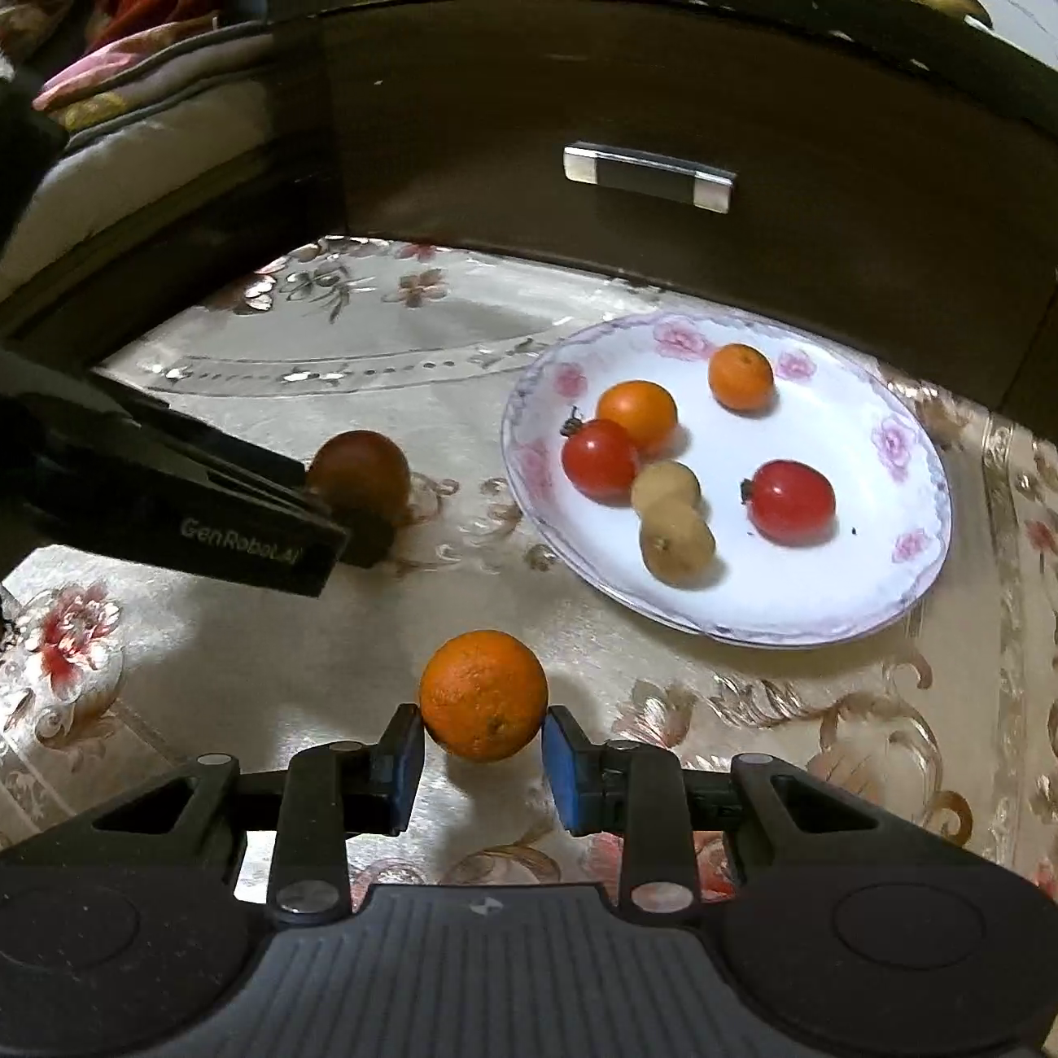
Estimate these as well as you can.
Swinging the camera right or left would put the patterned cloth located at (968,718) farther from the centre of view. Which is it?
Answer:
left
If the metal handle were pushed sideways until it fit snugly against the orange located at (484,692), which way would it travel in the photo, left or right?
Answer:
left
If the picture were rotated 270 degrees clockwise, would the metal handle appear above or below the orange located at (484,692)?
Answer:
above
